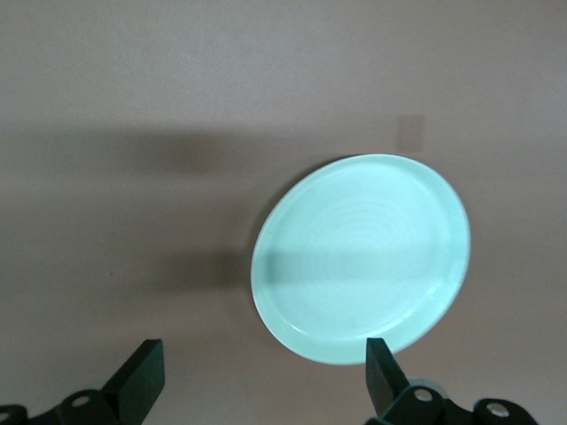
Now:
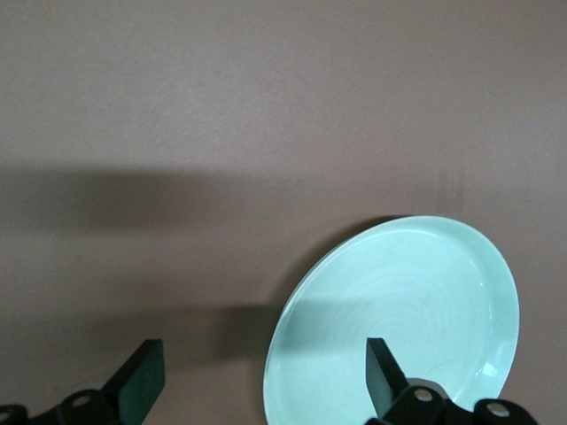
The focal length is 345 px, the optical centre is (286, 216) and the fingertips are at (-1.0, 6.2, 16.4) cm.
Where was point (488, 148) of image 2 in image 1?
[447, 95]
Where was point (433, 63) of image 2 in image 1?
[394, 22]
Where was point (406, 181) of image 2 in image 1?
[370, 126]
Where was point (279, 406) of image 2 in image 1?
[275, 312]
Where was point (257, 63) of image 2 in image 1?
[240, 32]
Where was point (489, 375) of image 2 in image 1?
[445, 288]
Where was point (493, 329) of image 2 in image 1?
[449, 250]
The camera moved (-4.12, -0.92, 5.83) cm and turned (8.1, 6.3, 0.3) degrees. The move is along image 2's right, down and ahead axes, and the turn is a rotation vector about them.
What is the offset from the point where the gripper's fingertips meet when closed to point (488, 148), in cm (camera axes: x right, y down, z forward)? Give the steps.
Same point in image 1: (447, 95)
Lens distortion: small
Without the rotation = (447, 95) rotated by (-8.1, -6.3, -0.3) degrees = (397, 151)
Shift in x = 397 − 488 = -91 px
Pixels from centre = 397 − 286 = 111 px
Depth = (focal length × move right − pixels from centre × move ahead) ÷ shift = (345 × (-4.12) − 111 × 5.83) ÷ (-91) = (-1421.4 − 647.13) ÷ (-91) = -2068.53 ÷ (-91) = 22.7 cm
Right of the camera ≈ 13.5 cm
Down from the camera ≈ -4.5 cm
Offset = (right, down, depth) − fingertips = (13.5, -4.5, 22.7) − (-1.0, 6.2, 16.4) = (14.5, -10.7, 6.3) cm
Would closing now pinch that exact spot? no
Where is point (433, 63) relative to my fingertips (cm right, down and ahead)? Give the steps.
Same point in image 1: (394, 22)
Lens distortion: small
Without the rotation = (394, 22) rotated by (-8.1, -6.3, -0.3) degrees = (347, 86)
Shift in x = 347 − 433 = -86 px
Pixels from centre = 347 − 286 = 61 px
Depth = (focal length × move right − pixels from centre × move ahead) ÷ shift = (345 × (-4.12) − 61 × 5.83) ÷ (-86) = (-1421.4 − 355.63) ÷ (-86) = -1777.03 ÷ (-86) = 20.7 cm
Right of the camera ≈ 9.0 cm
Down from the camera ≈ -9.3 cm
Offset = (right, down, depth) − fingertips = (9.0, -9.3, 20.7) − (-1.0, 6.2, 16.4) = (10.0, -15.5, 4.3) cm
Would closing now pinch that exact spot? no
